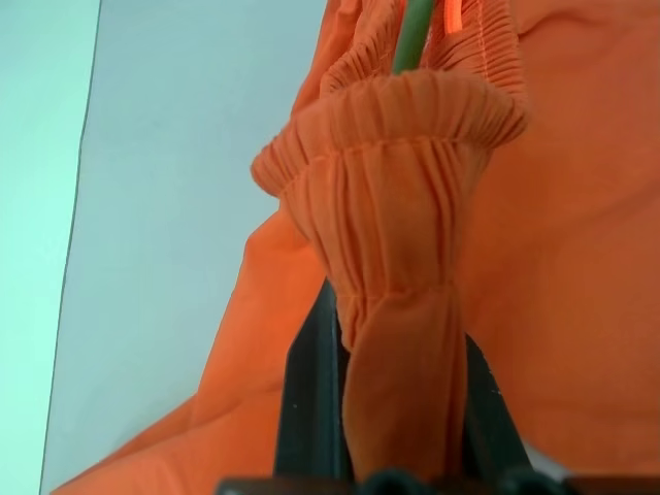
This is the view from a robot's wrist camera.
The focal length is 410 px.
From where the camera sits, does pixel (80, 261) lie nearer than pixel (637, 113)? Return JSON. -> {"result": false}
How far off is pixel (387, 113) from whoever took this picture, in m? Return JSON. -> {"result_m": 0.057}
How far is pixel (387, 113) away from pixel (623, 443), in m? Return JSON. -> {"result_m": 0.147}
